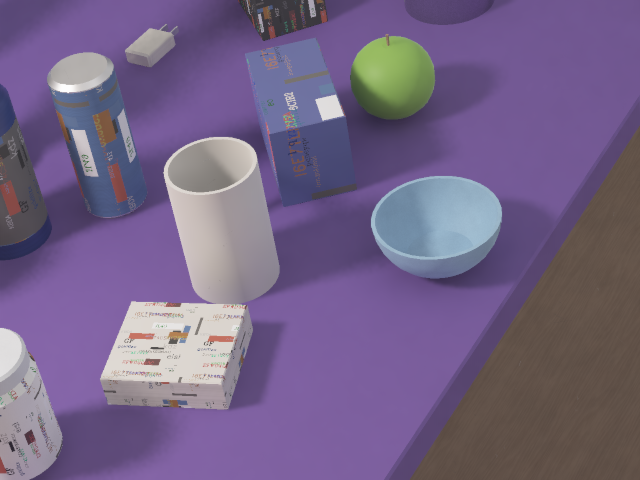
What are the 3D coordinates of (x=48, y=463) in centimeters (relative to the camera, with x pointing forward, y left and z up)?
(102.7, 18.6, -15.3)

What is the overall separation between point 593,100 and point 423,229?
0.712ft

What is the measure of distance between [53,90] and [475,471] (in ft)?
4.001

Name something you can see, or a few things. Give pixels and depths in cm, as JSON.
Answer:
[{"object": "bowl", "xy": [437, 225], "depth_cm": 116.6}, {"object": "plug", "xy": [151, 46], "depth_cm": 141.0}]

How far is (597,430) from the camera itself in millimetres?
2237

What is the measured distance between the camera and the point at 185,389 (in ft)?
3.441

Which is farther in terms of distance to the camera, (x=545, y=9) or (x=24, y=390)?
(x=545, y=9)

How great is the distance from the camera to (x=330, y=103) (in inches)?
46.97

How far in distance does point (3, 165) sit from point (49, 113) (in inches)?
8.55

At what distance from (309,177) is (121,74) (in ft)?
0.947

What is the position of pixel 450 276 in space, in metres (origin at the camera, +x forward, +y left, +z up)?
(1.114, -0.097, -0.027)

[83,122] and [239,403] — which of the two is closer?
[239,403]

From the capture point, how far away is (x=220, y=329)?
1.080 metres

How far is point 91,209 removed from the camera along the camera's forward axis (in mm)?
1239

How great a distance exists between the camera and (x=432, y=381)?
104.9 centimetres

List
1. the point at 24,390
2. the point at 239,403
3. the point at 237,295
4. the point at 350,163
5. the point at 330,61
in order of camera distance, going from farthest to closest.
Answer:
1. the point at 330,61
2. the point at 350,163
3. the point at 237,295
4. the point at 239,403
5. the point at 24,390

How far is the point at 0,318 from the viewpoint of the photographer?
116.5cm

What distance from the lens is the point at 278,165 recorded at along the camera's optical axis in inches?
47.02
